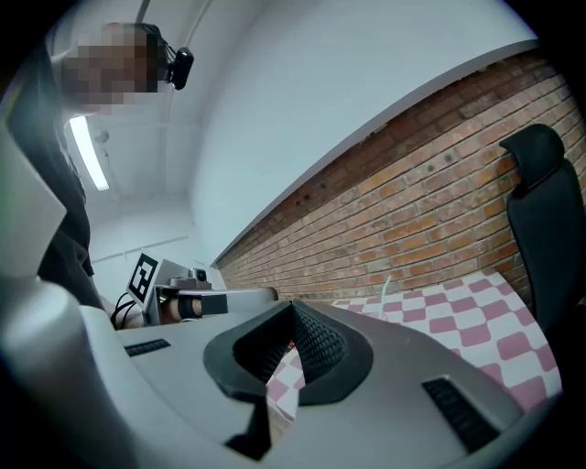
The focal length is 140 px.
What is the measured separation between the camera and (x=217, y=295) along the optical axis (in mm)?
119

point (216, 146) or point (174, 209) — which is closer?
point (216, 146)

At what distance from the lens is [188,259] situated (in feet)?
7.340

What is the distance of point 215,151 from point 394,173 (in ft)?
4.910

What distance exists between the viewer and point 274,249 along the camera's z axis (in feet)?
3.555

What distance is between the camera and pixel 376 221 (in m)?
0.547

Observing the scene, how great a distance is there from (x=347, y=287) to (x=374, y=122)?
76.9cm

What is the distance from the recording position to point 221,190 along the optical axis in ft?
4.001

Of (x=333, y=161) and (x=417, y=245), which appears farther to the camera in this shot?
(x=333, y=161)

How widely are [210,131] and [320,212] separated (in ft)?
5.094

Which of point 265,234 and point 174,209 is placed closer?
point 265,234

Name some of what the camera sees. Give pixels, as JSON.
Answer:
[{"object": "straw", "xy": [382, 300]}, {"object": "brick wall", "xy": [430, 193]}]

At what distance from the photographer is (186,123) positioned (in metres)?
1.243

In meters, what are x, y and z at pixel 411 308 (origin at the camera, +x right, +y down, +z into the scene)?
(0.449, 0.285, 0.393)

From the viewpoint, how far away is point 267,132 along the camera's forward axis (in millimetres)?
661

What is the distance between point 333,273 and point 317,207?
0.382 m

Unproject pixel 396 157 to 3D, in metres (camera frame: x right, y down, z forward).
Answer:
(0.402, -0.300, 0.430)

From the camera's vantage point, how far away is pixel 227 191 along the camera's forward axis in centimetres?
112.9
